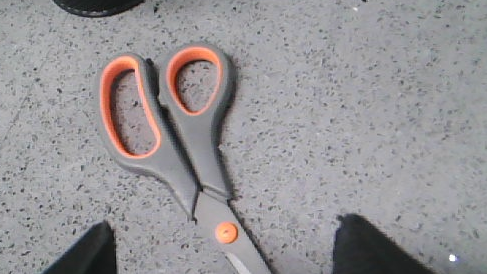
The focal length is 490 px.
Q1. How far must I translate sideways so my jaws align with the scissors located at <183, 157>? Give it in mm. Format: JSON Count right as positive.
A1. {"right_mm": -21}

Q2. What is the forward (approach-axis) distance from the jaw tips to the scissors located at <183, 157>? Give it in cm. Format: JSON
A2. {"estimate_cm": 12.3}

